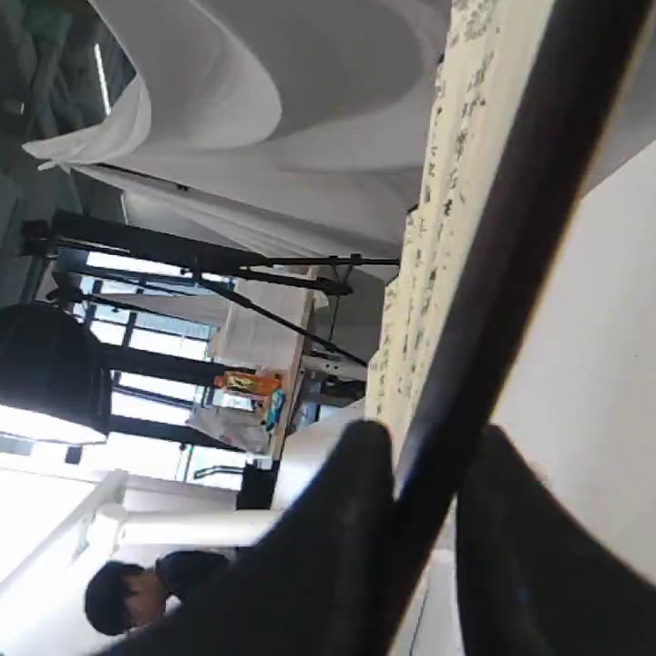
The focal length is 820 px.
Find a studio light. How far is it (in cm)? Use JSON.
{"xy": [4, 374], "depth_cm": 328.9}
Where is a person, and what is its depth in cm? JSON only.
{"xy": [131, 593], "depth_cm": 241.0}
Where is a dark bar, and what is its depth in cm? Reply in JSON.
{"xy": [506, 228], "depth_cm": 9.0}
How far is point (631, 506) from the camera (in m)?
0.510
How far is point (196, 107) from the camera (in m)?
2.179
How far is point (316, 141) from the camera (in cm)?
222.2
